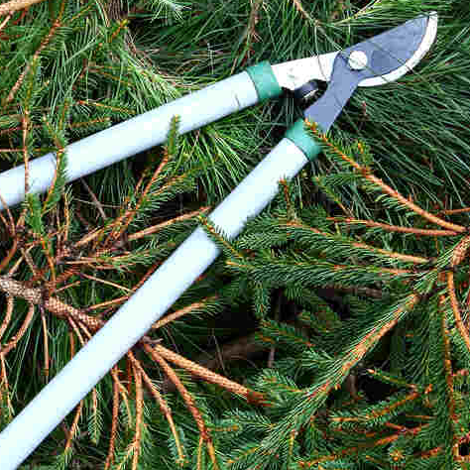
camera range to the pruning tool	770 millimetres
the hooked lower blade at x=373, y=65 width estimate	37 millimetres
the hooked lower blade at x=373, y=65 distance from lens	805 millimetres
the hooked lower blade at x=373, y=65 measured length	126 millimetres
